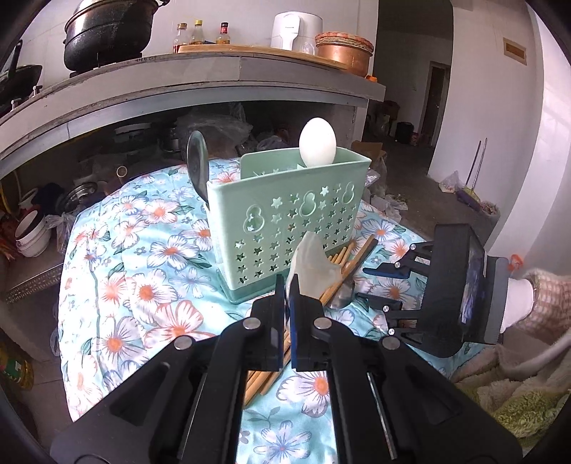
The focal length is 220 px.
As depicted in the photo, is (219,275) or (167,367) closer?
(167,367)

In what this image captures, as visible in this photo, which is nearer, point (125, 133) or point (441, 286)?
point (441, 286)

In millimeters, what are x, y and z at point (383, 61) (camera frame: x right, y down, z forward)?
(2174, -3709, 3502)

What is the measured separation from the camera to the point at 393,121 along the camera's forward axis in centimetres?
393.4

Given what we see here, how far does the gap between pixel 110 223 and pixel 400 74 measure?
5352 millimetres

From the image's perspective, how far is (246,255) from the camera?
0.210m

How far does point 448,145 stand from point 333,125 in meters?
2.278

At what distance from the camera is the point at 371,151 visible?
1257mm

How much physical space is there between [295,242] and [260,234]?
0.176 ft

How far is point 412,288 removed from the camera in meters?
0.266

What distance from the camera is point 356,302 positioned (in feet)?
0.813

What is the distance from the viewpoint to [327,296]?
238 mm

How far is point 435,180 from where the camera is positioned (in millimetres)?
2269

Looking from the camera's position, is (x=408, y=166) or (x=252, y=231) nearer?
(x=252, y=231)

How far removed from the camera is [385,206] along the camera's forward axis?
1335mm

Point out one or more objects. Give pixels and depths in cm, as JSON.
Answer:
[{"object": "white spoon bowl", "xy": [317, 146], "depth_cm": 22.1}, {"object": "white plastic rice paddle", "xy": [314, 265], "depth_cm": 14.6}, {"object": "green utensil caddy", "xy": [289, 221], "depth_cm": 22.0}, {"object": "dark ladle", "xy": [198, 164], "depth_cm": 17.7}]

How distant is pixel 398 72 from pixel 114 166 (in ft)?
17.226

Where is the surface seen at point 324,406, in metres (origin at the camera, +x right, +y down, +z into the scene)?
(0.034, 0.159, 0.145)
